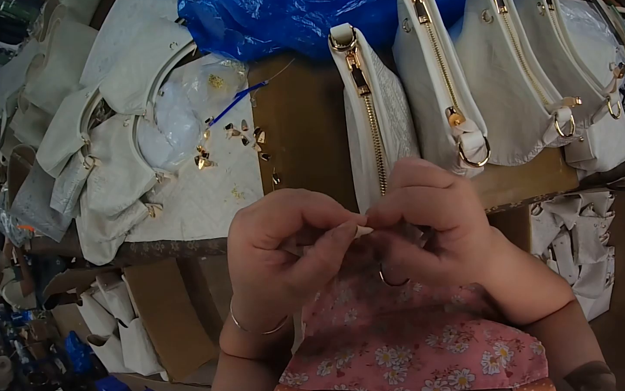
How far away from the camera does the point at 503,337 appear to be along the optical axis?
16.4cm

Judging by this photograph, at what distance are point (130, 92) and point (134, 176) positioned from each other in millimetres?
170

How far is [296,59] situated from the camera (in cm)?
36.2

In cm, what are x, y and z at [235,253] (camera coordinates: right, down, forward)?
(-4.7, 3.5, 15.4)

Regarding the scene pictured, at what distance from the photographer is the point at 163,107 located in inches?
16.08

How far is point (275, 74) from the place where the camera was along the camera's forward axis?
37.5cm

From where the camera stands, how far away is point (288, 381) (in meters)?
0.190

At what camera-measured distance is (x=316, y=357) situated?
0.719 ft

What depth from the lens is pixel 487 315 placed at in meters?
0.248

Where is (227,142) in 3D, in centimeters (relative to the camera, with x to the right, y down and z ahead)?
(-13.6, -8.3, 40.2)

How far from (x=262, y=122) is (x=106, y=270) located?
97.2 centimetres

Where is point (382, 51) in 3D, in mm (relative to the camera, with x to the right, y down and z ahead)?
(85, -183, 295)

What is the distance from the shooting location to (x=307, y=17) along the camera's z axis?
0.263m

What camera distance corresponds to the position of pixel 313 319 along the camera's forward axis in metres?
0.397
